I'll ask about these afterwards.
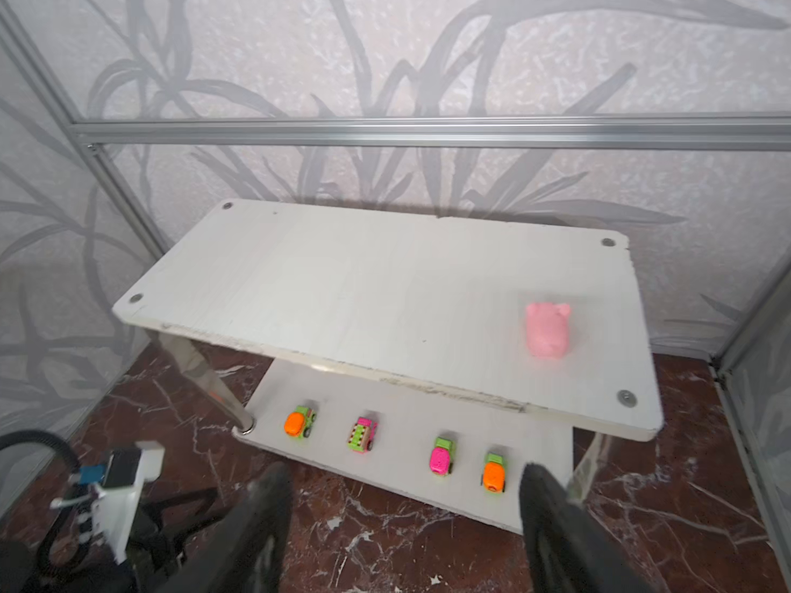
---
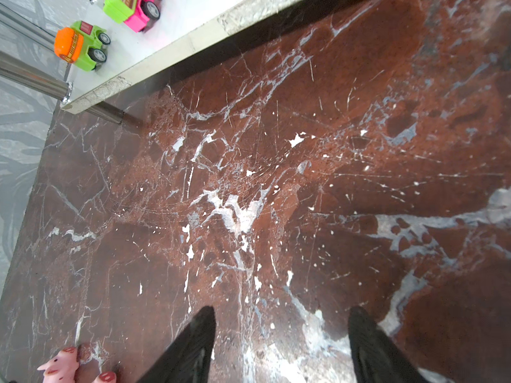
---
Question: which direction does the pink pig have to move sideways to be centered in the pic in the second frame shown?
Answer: Right.

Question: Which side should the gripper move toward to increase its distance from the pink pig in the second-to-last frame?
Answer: Left.

